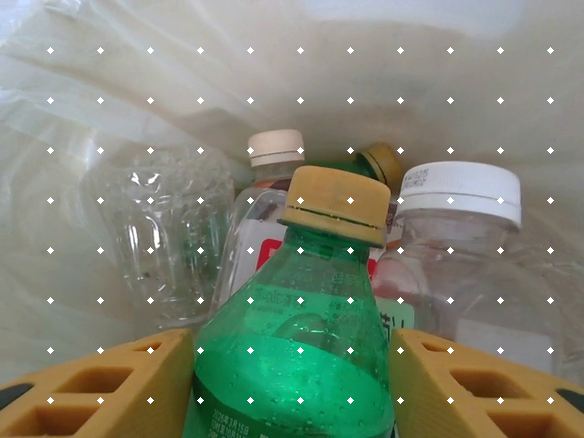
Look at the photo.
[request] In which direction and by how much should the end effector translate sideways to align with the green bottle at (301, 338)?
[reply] 0.2cm right
